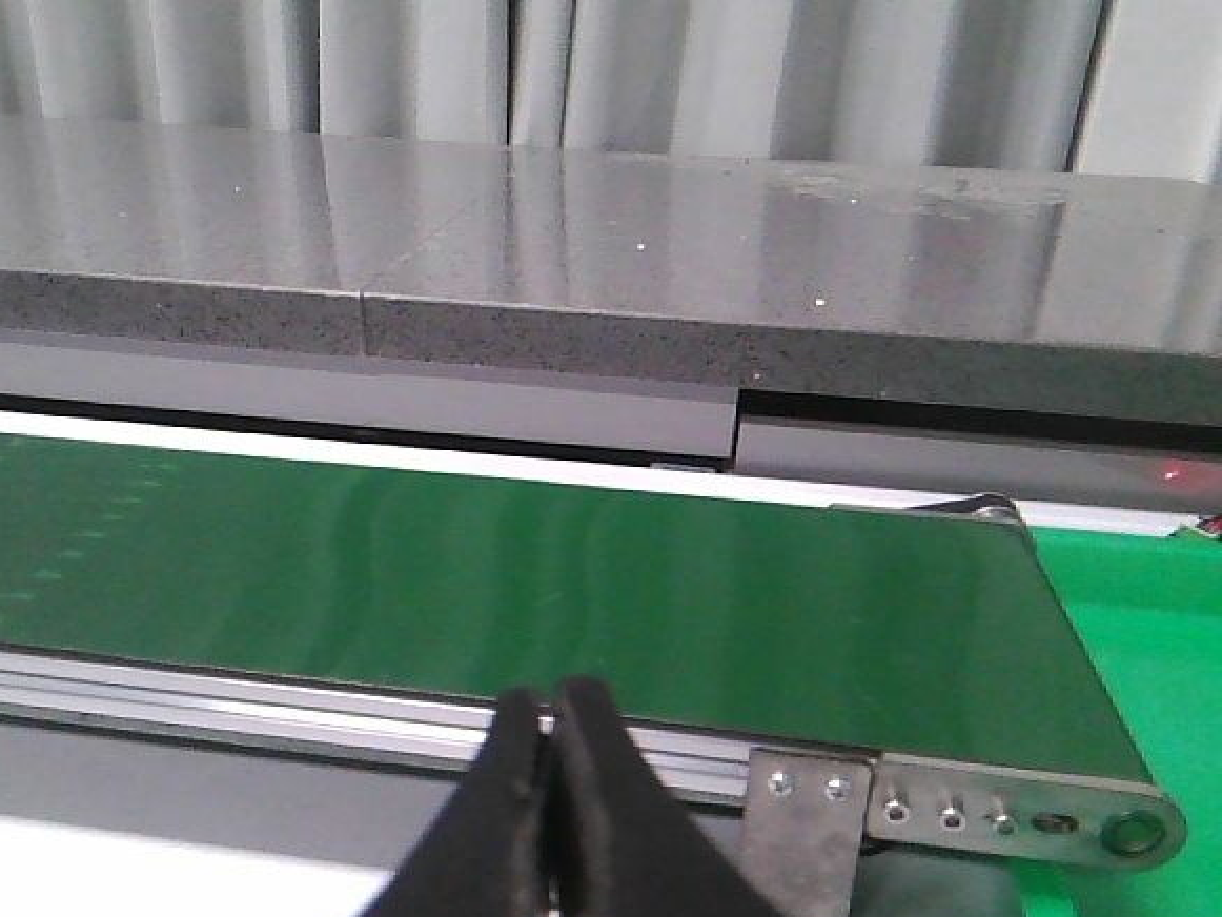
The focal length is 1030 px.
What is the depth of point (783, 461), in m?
0.617
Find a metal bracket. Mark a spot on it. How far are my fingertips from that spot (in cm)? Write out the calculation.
Where the fingertips would meet: at (568, 764), depth ≈ 11.7 cm
Metal bracket: at (804, 793), depth ≈ 29.5 cm
Ahead = object depth − fingertip depth = 29.5 − 11.7 = 17.8 cm
Right of the fingertips ≈ 7.1 cm
Down from the fingertips ≈ 5.7 cm
Distance = √(ahead² + right² + down²) = √(17.8² + 7.1² + 5.7²) = 20.0 cm
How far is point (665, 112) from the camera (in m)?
1.221
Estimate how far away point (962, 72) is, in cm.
109.3
